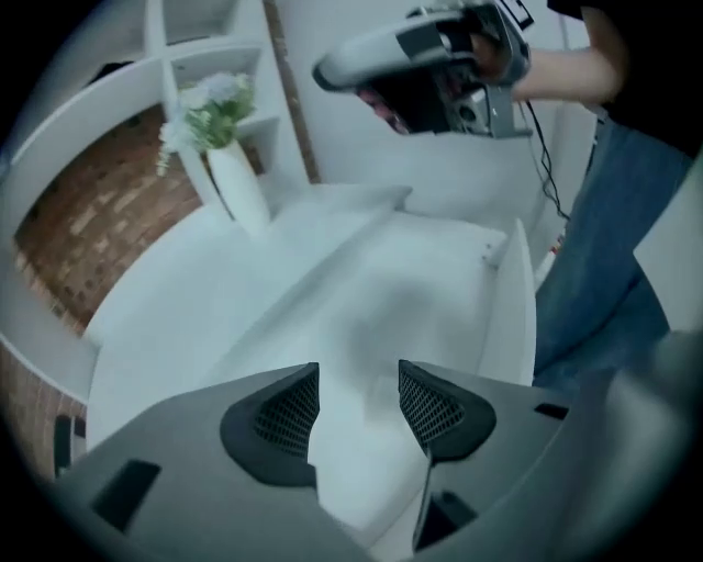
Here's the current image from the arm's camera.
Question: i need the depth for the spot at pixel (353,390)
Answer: Around 21.1 cm

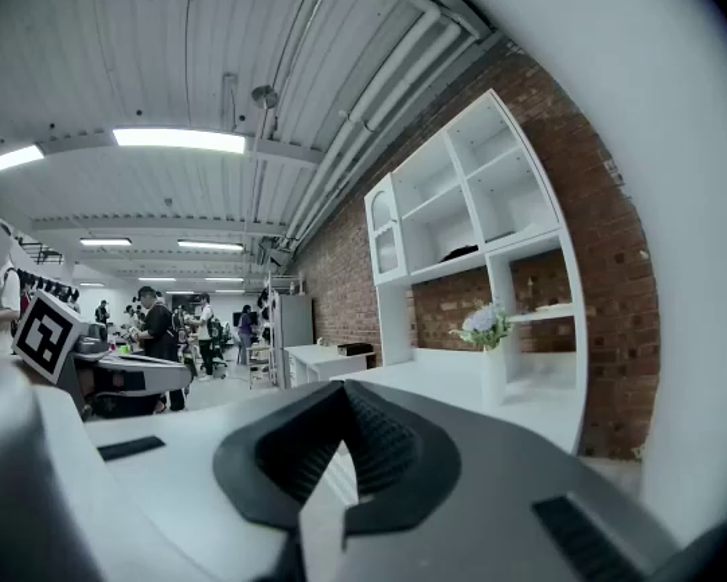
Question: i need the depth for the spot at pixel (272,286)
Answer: Around 316.1 cm

